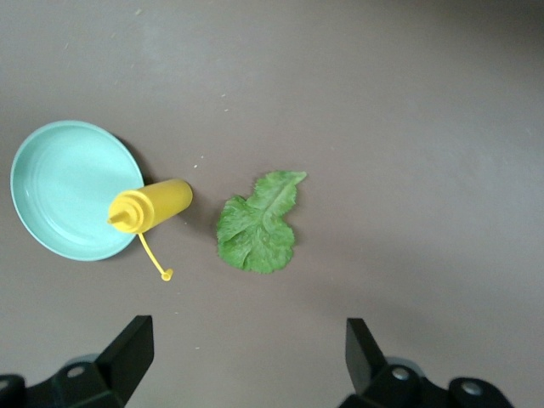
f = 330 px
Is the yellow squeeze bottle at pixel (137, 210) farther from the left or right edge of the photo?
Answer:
right
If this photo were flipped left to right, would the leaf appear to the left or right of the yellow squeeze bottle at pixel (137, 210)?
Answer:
left
